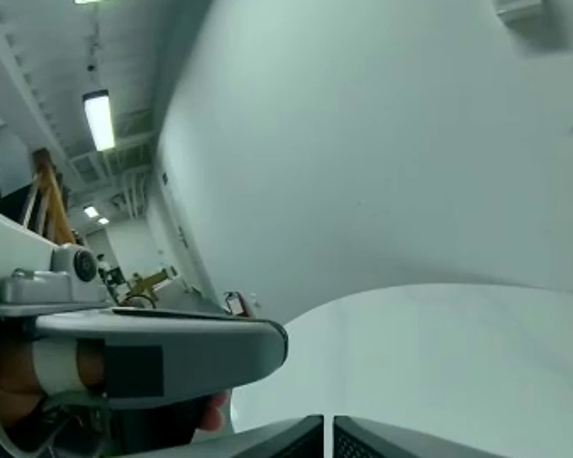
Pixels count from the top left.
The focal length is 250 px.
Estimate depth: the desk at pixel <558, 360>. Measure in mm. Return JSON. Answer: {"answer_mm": 191}
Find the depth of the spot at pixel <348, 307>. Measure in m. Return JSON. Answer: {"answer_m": 0.561}
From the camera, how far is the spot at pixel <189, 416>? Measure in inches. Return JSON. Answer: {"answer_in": 4.3}
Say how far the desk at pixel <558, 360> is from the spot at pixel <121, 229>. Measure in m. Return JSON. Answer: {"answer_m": 6.564}
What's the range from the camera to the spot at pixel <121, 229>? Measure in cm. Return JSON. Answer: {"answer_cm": 540.7}
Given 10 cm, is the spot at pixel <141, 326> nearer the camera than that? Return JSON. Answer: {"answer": true}
